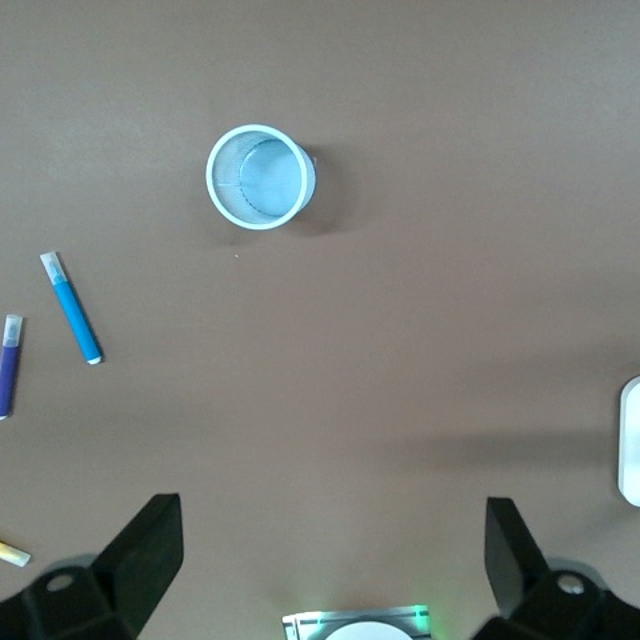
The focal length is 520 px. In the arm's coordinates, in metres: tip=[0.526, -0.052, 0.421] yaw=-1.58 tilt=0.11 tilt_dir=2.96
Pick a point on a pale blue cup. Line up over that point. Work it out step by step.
Pale blue cup: pixel (259, 174)
Where the gripper would land: (367, 290)
Offset right in the image ≈ -0.112 m
Offset up in the image ≈ 0.125 m
Image right, in the arm's axes = (cos(yaw), sin(yaw)) = (cos(-1.58), sin(-1.58)) = (-0.009, -1.000)
Image up, in the arm's axes = (-sin(yaw), cos(yaw)) = (1.000, -0.009)
Move = offset right · image right + offset up · image up = -0.112 · (-0.009, -1.000) + 0.125 · (1.000, -0.009) = (0.126, 0.111) m
New position = tip + move = (0.526, -0.052) + (0.126, 0.111) = (0.652, 0.059) m
Length of the move = √(0.126² + 0.111²) = 0.168 m
Already lined up (within 0.02 m)? 0.168 ≥ 0.02, so no
